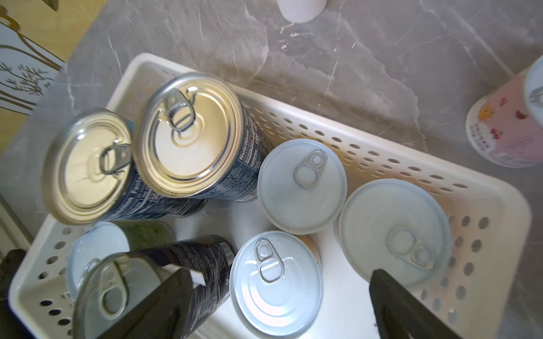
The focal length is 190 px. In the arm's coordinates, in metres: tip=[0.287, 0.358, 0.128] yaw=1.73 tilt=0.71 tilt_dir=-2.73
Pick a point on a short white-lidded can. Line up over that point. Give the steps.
Short white-lidded can: pixel (276, 282)
Going straight down, the gripper lands at: (293, 256)
Gap right in the picture ≈ -0.014 m
Gap up in the picture ≈ -0.019 m
Picture right, in the arm's axes = (cos(yaw), sin(yaw)) = (cos(1.73), sin(1.73)) = (-0.159, 0.987)
Picture up, in the arm's axes = (-sin(yaw), cos(yaw)) = (-0.987, -0.159)
Move = gap right · picture right + gap up · picture up = -0.014 · (-0.159, 0.987) + (-0.019) · (-0.987, -0.159) = (0.021, -0.011) m
New position = tip + move = (0.287, 0.358) + (0.021, -0.011) = (0.308, 0.347) m
Length of the move = √(0.021² + (-0.011)²) = 0.024 m
Lined up to begin with (within 0.02 m)? 0.024 ≥ 0.02, so no
